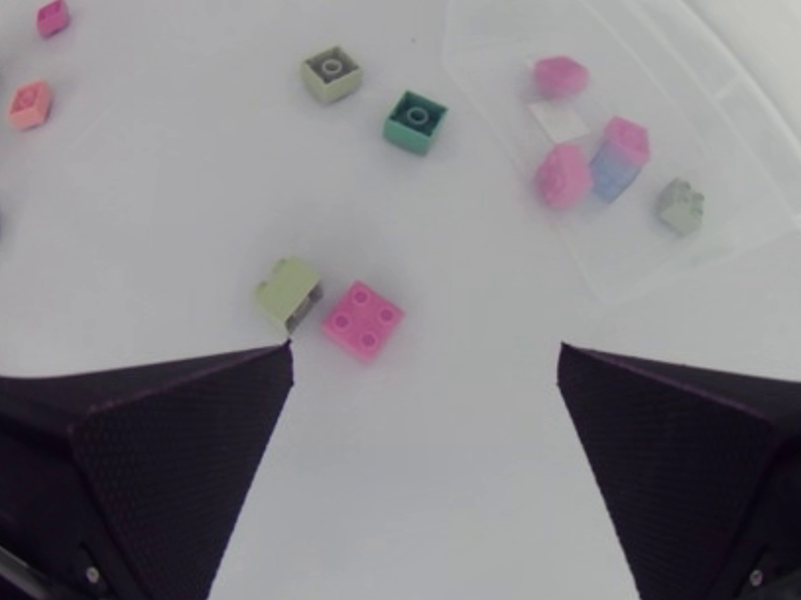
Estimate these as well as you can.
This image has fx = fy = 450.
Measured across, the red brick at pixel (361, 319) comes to 3.1cm.
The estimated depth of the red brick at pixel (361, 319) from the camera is 22.3cm.
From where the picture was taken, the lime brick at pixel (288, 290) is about 20.9cm away.
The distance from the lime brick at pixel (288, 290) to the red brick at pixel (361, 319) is 4.0cm.
